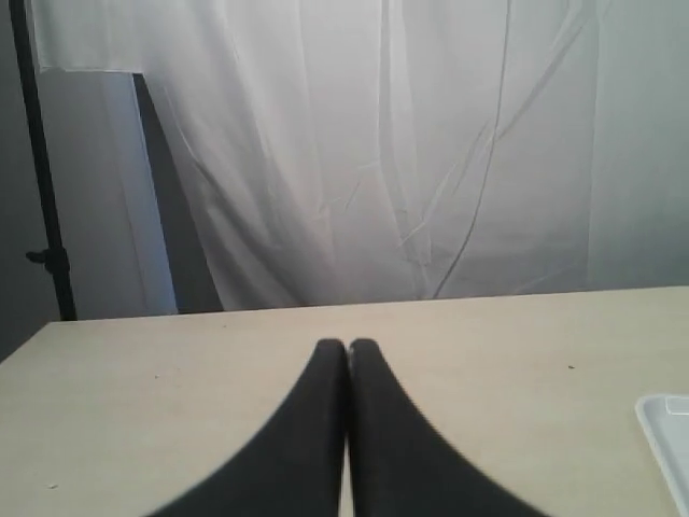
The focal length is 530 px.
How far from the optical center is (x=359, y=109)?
2.558ft

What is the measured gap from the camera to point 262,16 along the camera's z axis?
74.8 centimetres

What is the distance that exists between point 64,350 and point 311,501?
67.9 centimetres

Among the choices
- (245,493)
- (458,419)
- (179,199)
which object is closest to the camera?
(245,493)

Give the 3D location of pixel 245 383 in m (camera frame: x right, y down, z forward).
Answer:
(-0.099, 0.153, 0.543)

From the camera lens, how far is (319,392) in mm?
90

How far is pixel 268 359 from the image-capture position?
58.8cm

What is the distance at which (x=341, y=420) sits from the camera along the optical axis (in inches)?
3.60

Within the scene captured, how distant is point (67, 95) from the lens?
2.695ft

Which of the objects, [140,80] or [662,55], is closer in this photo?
[662,55]

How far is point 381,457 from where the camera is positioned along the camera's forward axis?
2.83 inches

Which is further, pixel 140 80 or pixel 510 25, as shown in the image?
pixel 140 80

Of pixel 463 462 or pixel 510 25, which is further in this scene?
pixel 510 25

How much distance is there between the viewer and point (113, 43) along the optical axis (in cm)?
80.7

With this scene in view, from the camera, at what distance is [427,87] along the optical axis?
0.76m

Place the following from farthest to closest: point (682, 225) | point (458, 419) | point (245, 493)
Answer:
point (682, 225) > point (458, 419) > point (245, 493)

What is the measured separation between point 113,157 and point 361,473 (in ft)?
2.99

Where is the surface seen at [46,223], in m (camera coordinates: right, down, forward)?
(-0.422, -0.015, 0.762)

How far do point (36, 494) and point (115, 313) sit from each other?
57.3 centimetres

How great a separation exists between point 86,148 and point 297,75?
369mm

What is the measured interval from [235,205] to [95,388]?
0.39m

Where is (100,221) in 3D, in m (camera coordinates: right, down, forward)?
(-0.412, -0.022, 0.906)

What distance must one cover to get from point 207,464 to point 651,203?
2.332ft
